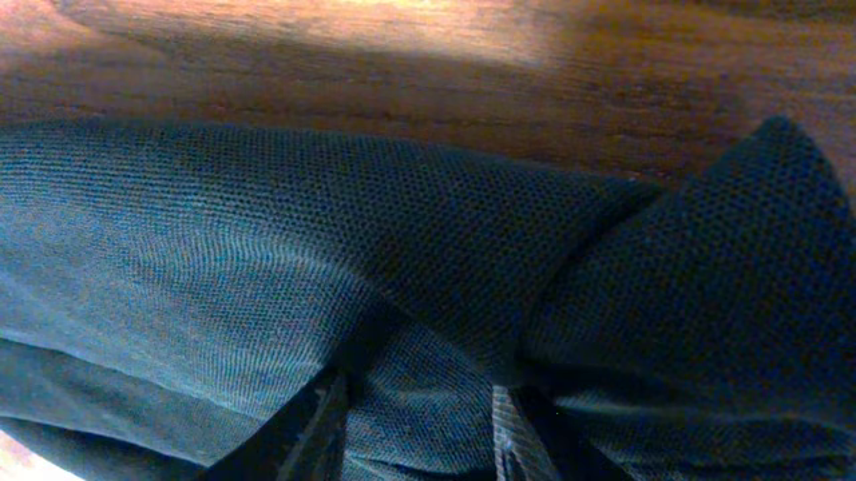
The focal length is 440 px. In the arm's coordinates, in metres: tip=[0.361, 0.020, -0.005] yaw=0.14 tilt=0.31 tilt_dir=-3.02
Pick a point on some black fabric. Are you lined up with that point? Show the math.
Black fabric: at (224, 251)
Spot straight below the gripper: (423, 397)
Error right in the image ≈ -0.034 m
Error up in the image ≈ 0.035 m
Image right, in the arm's axes = (cos(yaw), sin(yaw)) = (cos(0.14), sin(0.14)) = (0.990, 0.140)
Image up, in the arm's axes = (-sin(yaw), cos(yaw)) = (-0.140, 0.990)
Move = error right × image right + error up × image up = -0.034 × (0.990, 0.140) + 0.035 × (-0.140, 0.990) = (-0.039, 0.030) m
Target = tip + move = (0.361, 0.020) + (-0.039, 0.030) = (0.322, 0.050) m
Length of the move = √((-0.039)² + 0.030²) = 0.049 m
Lined up (within 0.02 m)? 0.049 ≥ 0.02, so no
